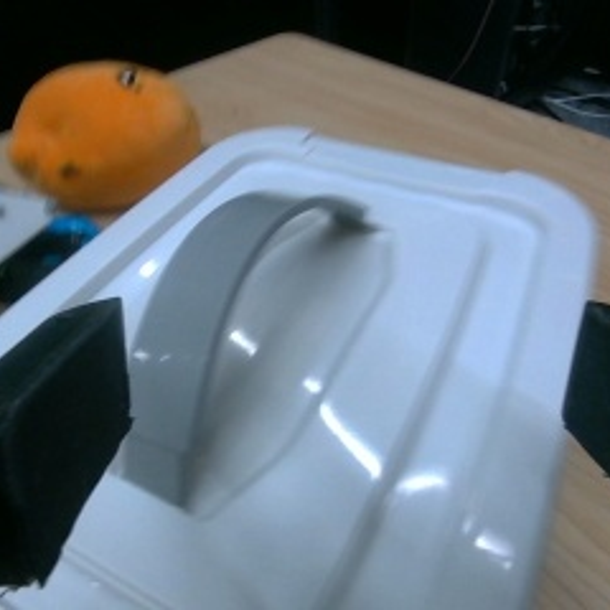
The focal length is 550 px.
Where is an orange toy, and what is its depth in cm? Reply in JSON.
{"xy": [108, 123], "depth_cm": 39.7}
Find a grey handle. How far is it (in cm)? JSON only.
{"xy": [212, 260], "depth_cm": 14.2}
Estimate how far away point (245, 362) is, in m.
0.162
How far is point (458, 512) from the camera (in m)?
0.133
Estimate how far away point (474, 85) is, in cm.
164.8
